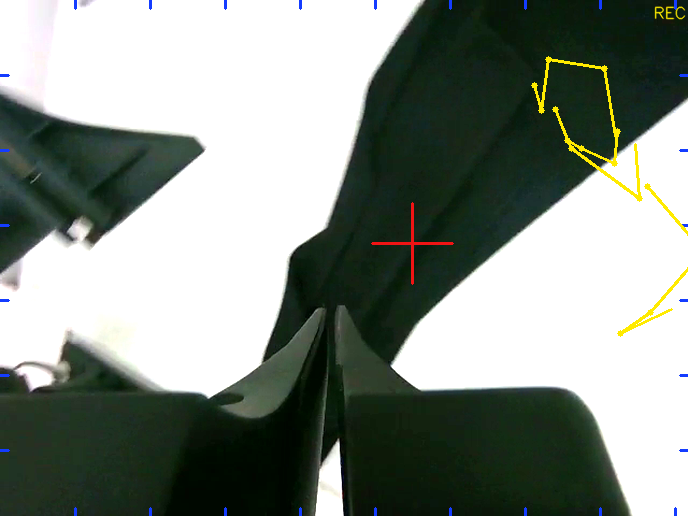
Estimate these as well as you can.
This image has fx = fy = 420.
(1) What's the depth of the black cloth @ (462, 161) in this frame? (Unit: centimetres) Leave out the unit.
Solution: 25.6
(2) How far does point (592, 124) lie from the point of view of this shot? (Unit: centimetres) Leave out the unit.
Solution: 22.2
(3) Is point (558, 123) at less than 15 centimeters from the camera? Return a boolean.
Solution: False
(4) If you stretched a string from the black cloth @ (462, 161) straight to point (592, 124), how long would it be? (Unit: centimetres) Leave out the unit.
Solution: 7.0
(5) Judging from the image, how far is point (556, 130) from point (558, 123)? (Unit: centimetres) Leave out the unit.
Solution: 0.4
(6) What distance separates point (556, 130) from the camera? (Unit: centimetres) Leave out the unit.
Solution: 23.0
